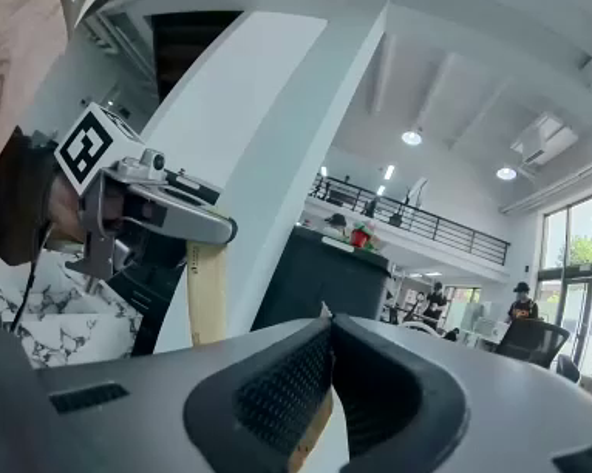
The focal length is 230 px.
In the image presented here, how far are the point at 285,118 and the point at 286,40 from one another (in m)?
0.983

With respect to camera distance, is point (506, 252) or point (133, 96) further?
point (506, 252)

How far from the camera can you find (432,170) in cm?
644.5

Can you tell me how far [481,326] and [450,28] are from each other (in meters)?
3.637

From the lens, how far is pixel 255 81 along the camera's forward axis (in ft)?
3.965

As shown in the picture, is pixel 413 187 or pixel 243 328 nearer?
pixel 243 328

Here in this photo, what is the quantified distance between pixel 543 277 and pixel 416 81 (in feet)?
20.225

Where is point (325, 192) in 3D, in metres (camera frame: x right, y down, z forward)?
(0.947, -1.434, 7.463)

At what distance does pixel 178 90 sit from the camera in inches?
46.59

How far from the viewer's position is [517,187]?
5.124 m

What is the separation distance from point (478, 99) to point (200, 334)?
676.0 cm

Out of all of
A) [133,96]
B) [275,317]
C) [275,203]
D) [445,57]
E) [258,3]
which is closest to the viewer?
[275,203]

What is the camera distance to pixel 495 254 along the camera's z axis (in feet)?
18.656

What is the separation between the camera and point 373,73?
16.757ft

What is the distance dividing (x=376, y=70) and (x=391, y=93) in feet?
2.893

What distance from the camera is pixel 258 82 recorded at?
1.208 meters

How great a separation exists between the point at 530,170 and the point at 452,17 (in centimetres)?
640.2

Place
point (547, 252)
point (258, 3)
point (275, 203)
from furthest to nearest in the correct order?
1. point (547, 252)
2. point (258, 3)
3. point (275, 203)

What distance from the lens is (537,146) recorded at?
3.101 m

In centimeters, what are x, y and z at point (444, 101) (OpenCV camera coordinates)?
(383.1, -349.0, 466.3)

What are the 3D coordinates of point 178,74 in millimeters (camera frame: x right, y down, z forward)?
(-1363, -1708, 2112)

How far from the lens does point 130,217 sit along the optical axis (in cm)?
20.9

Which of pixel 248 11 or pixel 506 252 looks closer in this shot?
pixel 248 11
